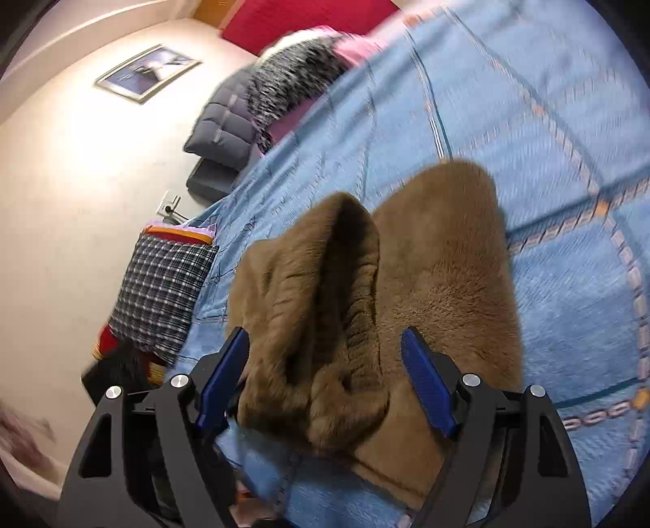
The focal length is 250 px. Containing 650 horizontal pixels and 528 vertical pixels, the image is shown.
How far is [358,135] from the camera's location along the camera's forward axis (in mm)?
420

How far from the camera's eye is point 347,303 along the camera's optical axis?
0.524ft

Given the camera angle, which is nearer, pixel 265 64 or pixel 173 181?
pixel 265 64

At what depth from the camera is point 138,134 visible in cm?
117.9

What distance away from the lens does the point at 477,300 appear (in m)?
0.110

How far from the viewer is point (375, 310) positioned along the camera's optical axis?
158 mm

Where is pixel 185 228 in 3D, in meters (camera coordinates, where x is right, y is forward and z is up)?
(-0.627, 1.009, 0.172)

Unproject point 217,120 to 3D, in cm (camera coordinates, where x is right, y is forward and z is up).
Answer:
(-69.3, 133.5, 96.0)

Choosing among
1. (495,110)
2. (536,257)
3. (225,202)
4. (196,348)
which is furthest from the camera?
(225,202)

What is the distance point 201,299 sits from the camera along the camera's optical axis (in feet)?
2.389

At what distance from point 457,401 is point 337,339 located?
0.279 ft

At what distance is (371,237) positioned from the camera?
0.593ft

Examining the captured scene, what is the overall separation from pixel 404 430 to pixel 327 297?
9.1cm

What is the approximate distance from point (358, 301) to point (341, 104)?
548 millimetres

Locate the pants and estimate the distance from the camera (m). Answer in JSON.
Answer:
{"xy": [439, 284], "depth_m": 0.128}

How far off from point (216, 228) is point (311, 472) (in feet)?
3.386

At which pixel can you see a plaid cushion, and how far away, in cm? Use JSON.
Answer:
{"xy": [163, 293], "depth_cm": 72.1}

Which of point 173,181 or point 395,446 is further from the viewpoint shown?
point 173,181

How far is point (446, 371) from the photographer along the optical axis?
0.083 m
